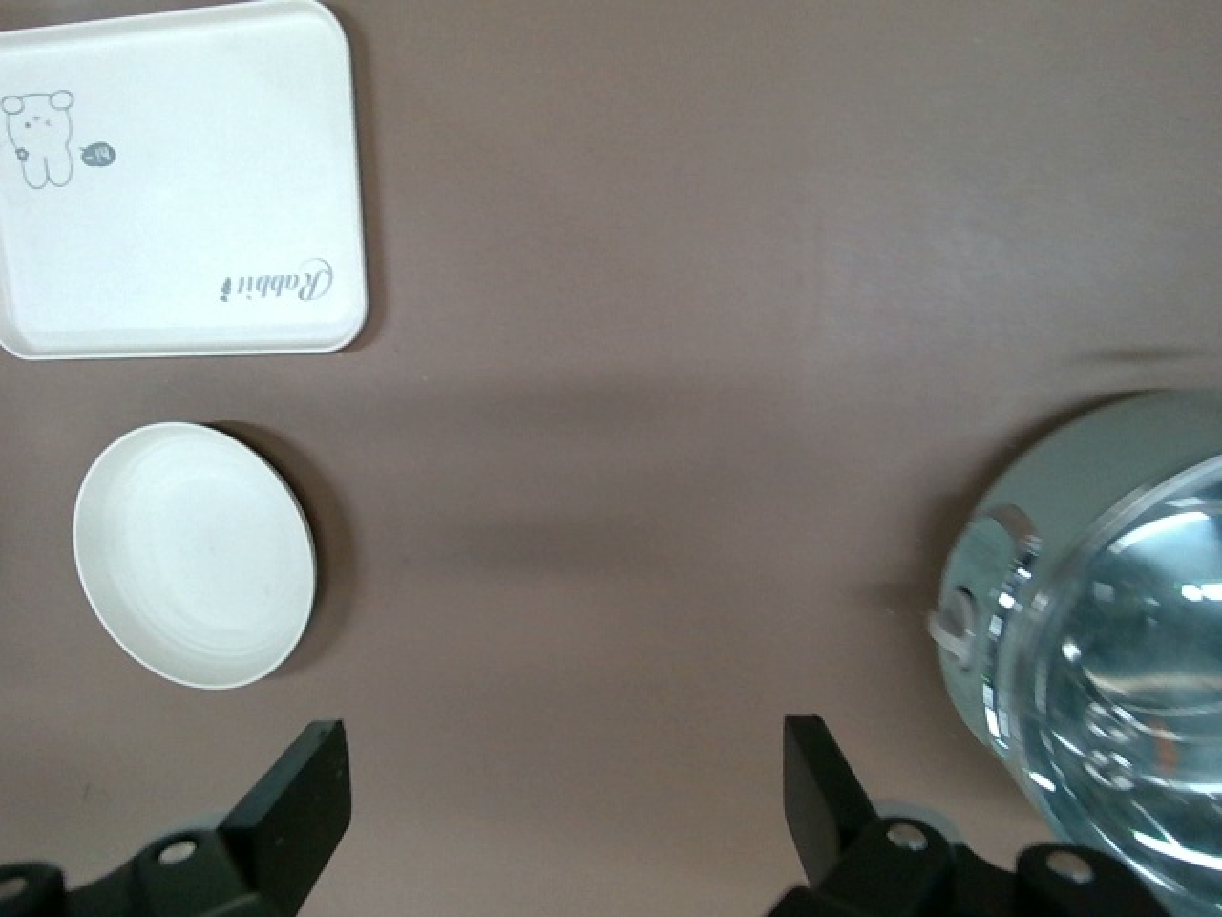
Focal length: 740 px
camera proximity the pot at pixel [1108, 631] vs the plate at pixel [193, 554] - The pot.
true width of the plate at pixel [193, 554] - 19.7 cm.
